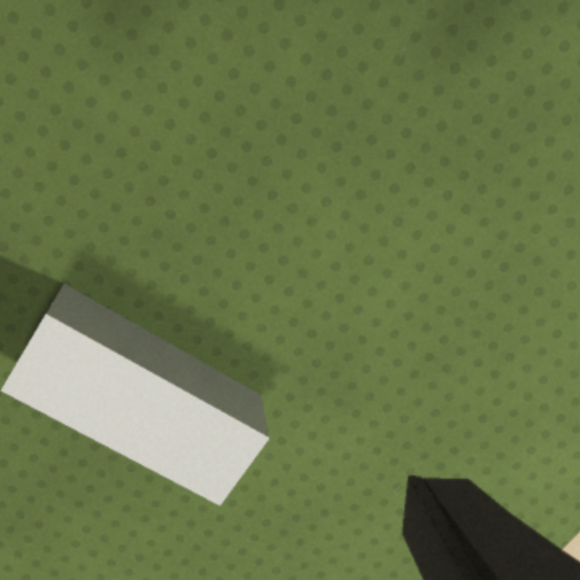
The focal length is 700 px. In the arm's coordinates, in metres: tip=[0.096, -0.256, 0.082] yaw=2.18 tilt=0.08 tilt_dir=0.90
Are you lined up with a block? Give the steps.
Block: at (140, 395)
Spot straight below the gripper: (168, 249)
Gap right in the image ≈ -0.007 m
Gap up in the image ≈ -0.040 m
Image right, in the arm's axes = (cos(yaw), sin(yaw)) = (cos(2.18), sin(2.18)) = (-0.572, 0.820)
Image up, in the arm's axes = (-sin(yaw), cos(yaw)) = (-0.820, -0.572)
Move = gap right × image right + gap up × image up = -0.007 × (-0.572, 0.820) + (-0.040) × (-0.820, -0.572) = (0.037, 0.017) m
New position = tip + move = (0.096, -0.256) + (0.037, 0.017) = (0.133, -0.239) m
Distance to move = √(0.037² + 0.017²) = 0.041 m
Lined up (within 0.02 m)? 0.041 ≥ 0.02, so no
